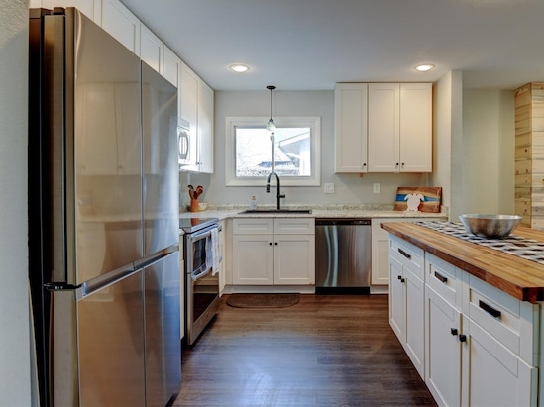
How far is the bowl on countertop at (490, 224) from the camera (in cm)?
162.7
